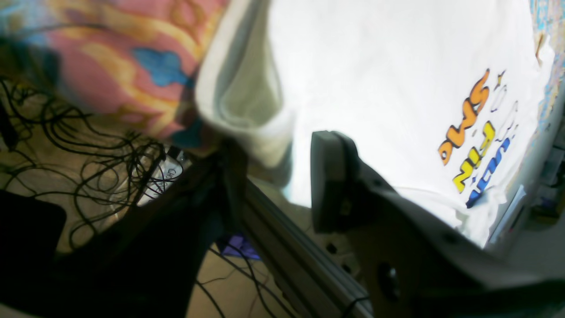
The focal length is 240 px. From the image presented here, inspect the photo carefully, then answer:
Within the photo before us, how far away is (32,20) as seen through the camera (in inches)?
2.84

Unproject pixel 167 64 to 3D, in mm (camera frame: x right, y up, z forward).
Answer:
(-47, 38, 93)

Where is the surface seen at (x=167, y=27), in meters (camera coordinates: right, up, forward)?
(-0.044, 0.050, 0.089)

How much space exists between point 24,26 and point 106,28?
0.022 meters

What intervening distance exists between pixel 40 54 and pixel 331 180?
0.342 feet

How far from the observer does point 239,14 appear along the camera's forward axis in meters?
0.093

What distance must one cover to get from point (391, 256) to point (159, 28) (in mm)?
111

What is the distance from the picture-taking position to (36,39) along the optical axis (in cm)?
7.4

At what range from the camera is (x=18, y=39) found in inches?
2.85

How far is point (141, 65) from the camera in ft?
0.292

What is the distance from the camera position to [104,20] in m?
0.080

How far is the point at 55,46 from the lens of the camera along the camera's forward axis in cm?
7.6

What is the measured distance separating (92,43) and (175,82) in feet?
0.091

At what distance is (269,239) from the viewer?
1.199 feet

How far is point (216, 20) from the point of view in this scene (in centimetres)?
9.4

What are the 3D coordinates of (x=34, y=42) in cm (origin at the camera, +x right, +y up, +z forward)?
(-8.0, 3.8, 7.4)
